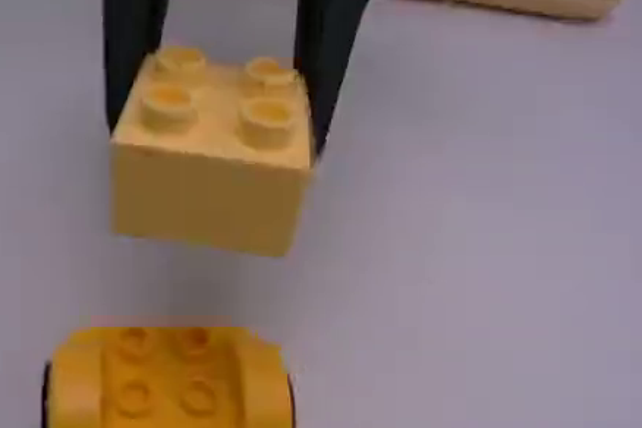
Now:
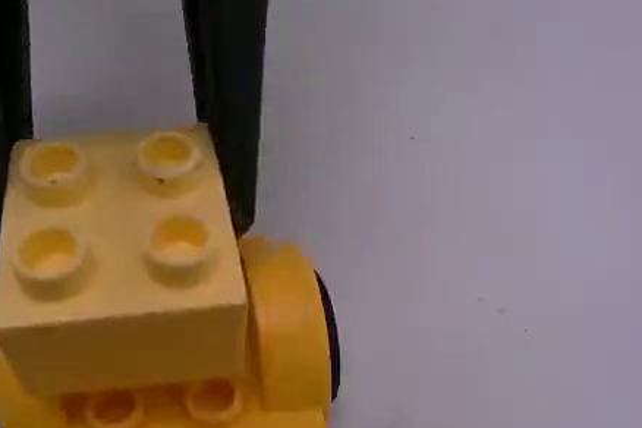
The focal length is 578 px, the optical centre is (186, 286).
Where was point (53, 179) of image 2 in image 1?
moved
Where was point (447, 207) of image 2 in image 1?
[440, 351]
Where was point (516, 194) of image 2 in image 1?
[494, 353]
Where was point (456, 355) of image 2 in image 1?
out of view
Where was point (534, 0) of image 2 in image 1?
[545, 177]
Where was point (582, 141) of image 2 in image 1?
[554, 319]
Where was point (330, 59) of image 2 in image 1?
[372, 188]
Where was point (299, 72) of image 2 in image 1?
[345, 194]
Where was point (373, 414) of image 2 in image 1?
out of view
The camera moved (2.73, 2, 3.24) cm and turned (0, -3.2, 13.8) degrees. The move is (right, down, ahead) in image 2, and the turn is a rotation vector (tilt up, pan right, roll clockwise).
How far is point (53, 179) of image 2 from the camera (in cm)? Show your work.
Same point in image 1: it moved, so can't triangulate
Depth ≈ 8.1 cm
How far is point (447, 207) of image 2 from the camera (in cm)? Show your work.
Same point in image 1: (440, 351)
Lens distortion: small
Without the rotation = (440, 351) rotated by (0, 3.2, -13.8) degrees = (488, 285)
Parallax in y = 285 − 207 = 78 px
Pixels from centre = 285 − 286 = -1 px
Depth = (focal length × move down − pixels from centre × move ahead) / parallax = (578 × 2 − (-1) × 3.24) / 78 = (1156 − (-3.24)) / 78 = 1159.24 / 78 = 14.9 cm
